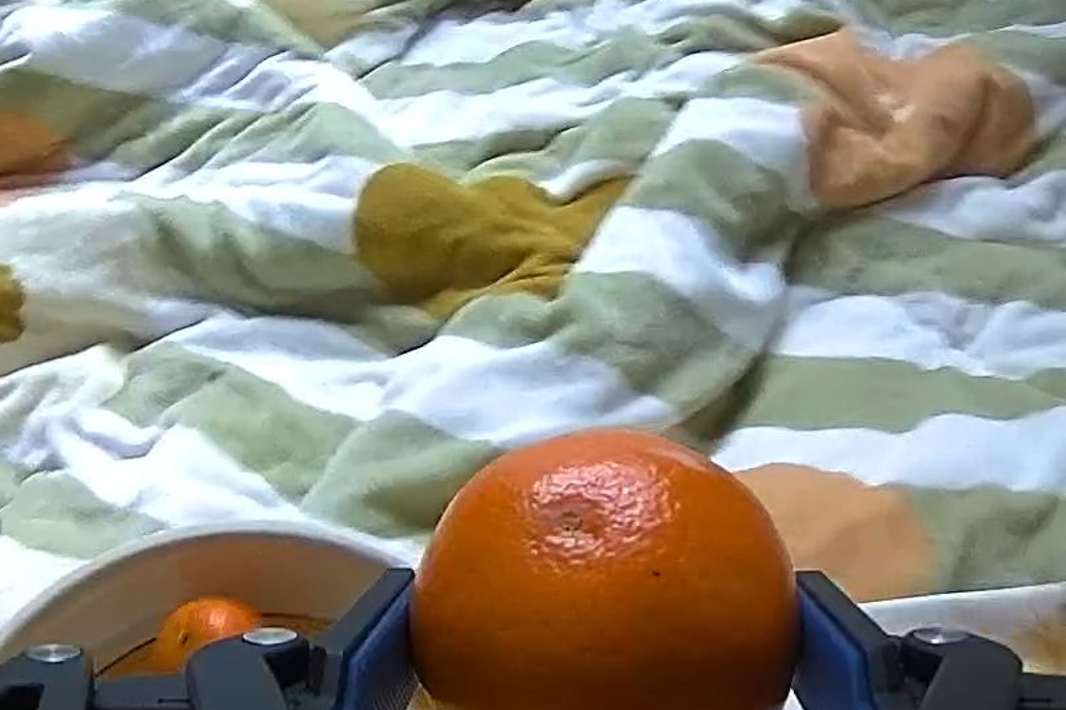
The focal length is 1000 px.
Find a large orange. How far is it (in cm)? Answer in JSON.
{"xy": [601, 595], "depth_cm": 11.2}
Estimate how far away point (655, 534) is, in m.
0.12
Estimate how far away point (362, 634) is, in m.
0.11
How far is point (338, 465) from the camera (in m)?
0.51
